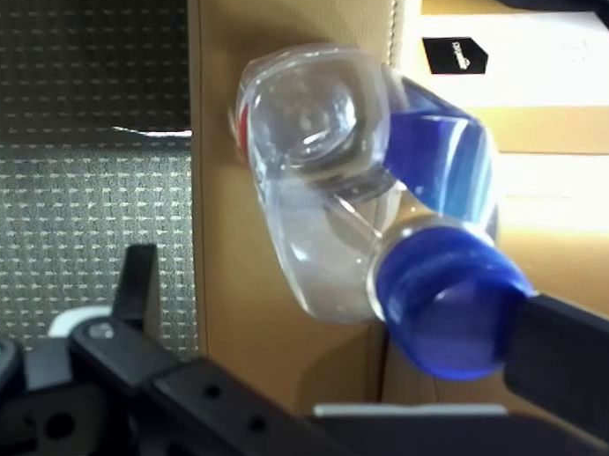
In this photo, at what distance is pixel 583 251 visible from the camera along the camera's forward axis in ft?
1.191

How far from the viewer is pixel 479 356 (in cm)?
17.1

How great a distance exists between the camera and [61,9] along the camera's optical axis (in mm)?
888

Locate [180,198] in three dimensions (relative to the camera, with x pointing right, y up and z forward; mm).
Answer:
(-198, 47, 1012)

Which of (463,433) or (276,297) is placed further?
(276,297)

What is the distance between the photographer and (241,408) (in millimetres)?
89

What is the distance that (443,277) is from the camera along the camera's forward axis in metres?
0.167

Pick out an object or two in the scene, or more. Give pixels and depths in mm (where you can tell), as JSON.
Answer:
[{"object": "small carton", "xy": [546, 83], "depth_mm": 419}, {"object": "water", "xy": [447, 294]}]

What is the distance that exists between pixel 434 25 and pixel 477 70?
6.5 centimetres

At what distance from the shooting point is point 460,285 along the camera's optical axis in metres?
0.166

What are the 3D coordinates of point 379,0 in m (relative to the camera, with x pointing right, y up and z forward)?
(0.032, 0.099, 0.284)

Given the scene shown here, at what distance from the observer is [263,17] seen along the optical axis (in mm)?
285

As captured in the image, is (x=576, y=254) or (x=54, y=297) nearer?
(x=576, y=254)

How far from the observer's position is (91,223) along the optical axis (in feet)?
3.333

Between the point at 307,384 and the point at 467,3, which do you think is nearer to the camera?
the point at 307,384

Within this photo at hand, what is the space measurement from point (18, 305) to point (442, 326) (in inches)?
40.96

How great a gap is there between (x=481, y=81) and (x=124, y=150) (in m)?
0.676

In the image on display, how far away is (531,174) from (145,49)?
2.268 feet
